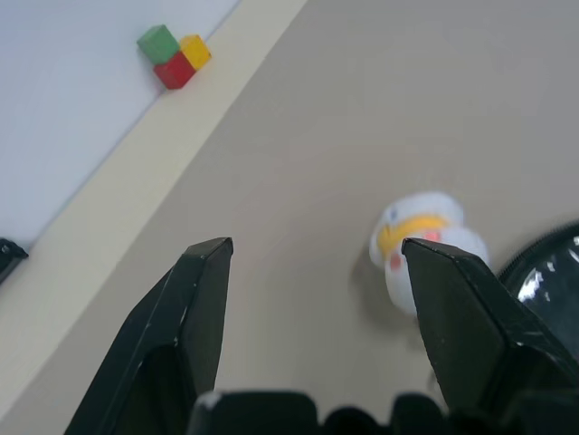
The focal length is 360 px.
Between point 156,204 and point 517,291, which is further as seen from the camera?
point 156,204

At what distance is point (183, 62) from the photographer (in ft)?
1.99

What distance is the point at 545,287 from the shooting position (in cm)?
17.5

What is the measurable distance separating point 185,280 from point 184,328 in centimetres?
1.2

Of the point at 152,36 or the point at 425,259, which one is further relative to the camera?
the point at 152,36

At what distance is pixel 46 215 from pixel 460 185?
55.5 cm

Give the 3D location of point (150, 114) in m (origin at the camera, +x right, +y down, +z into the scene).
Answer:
(-0.238, -0.178, 0.612)

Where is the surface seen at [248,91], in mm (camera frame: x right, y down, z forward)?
(-56, -172, 487)

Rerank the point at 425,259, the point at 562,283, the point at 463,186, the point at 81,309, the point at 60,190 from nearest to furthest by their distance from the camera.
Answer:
1. the point at 425,259
2. the point at 562,283
3. the point at 463,186
4. the point at 81,309
5. the point at 60,190

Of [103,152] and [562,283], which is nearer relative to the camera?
[562,283]

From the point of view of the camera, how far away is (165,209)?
40.8 centimetres

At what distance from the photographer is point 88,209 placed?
0.51m

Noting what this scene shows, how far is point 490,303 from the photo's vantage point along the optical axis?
0.215 ft

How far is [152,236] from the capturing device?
38.9 cm

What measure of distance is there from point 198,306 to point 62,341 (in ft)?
1.22

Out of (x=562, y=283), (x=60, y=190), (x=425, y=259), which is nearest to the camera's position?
(x=425, y=259)

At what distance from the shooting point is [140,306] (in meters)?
0.07

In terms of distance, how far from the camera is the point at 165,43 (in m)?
0.59

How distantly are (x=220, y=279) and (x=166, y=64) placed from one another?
2.029 ft

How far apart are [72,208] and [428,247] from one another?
0.57 m

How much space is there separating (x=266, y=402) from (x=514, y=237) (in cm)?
20.7

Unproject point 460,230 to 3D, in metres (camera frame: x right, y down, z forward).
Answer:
(0.088, 0.006, 0.185)

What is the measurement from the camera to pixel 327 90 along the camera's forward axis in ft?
1.29
